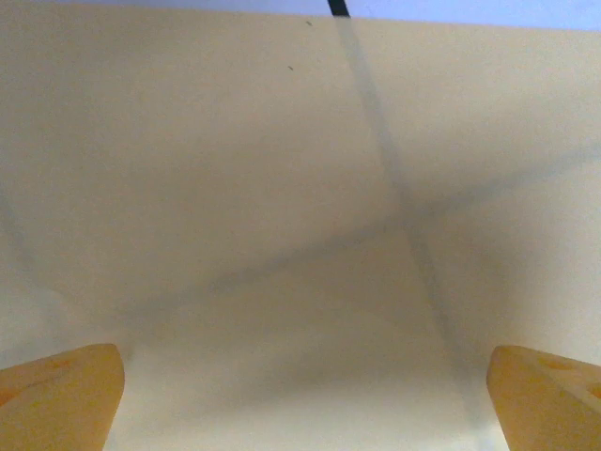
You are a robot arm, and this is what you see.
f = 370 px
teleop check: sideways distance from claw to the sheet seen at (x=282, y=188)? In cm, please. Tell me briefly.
Roughly 0.6 cm to the left for the sheet seen at (x=282, y=188).
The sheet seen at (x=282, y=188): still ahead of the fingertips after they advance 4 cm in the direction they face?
Nope
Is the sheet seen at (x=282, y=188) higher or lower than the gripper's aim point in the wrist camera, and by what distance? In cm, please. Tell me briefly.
Nudge it 3.9 cm up.
